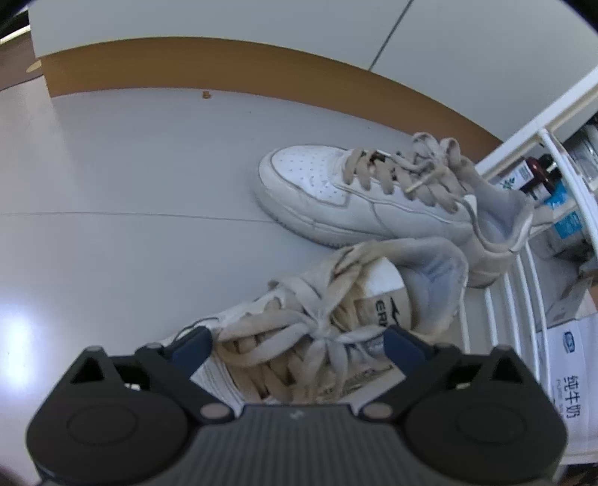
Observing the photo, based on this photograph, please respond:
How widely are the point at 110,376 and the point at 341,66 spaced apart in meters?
0.425

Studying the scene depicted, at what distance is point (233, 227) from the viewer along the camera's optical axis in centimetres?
26.8

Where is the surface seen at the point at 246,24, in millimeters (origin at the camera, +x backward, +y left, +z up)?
(-247, 66, 286)

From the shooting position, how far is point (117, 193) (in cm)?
24.2

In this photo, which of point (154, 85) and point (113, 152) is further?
point (154, 85)

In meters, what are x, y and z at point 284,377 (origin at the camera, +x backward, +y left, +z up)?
(-0.136, 0.008, -0.064)

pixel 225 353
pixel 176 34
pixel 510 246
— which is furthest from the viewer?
pixel 176 34

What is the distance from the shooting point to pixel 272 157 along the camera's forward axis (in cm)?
26.6

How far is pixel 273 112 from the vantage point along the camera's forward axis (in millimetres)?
358

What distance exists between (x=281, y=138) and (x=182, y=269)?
8.44 inches

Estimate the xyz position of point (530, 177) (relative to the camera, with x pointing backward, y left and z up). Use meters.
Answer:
(-0.357, -0.424, 0.145)

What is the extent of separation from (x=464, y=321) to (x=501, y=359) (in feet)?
1.017

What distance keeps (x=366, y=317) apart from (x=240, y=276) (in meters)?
0.140

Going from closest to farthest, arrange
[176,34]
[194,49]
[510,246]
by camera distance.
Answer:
1. [510,246]
2. [176,34]
3. [194,49]

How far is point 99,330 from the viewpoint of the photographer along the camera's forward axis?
7.45 inches

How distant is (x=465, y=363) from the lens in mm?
78

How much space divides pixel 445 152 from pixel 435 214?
2.37 inches

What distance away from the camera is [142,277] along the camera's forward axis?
0.221 m

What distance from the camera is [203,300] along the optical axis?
0.232 m

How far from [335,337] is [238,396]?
0.063m

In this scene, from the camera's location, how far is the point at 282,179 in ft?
0.836

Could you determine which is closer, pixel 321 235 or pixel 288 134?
pixel 321 235

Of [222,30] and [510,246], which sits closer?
[510,246]
